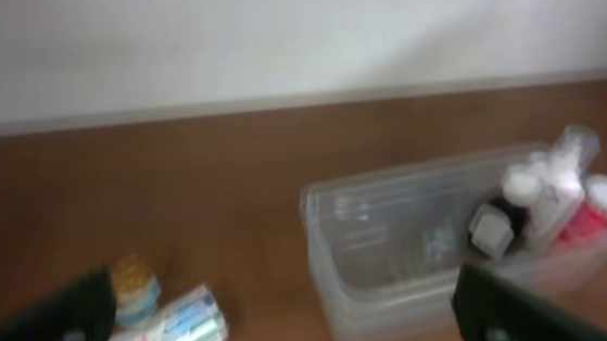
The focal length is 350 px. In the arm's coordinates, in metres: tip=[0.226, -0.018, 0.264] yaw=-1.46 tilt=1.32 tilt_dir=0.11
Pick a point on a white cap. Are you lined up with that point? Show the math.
White cap: at (521, 184)
Going straight down, the gripper lands: below the picture
Error right in the picture ~ 0.241 m
Error up in the picture ~ 0.208 m
Picture right, in the arm's axes = (cos(yaw), sin(yaw)) = (cos(-1.46), sin(-1.46)) = (0.111, -0.994)
Picture up, in the arm's axes = (-sin(yaw), cos(yaw)) = (0.994, 0.111)
Move = error right * picture right + error up * picture up = 0.241 * (0.111, -0.994) + 0.208 * (0.994, 0.111) = (0.234, -0.216) m
Target = tip + move = (0.226, -0.018) + (0.234, -0.216) = (0.460, -0.234) m
Distance to move = sqrt(0.234**2 + (-0.216)**2) = 0.318 m
Lined up (within 0.02 m)? 0.318 >= 0.02, so no
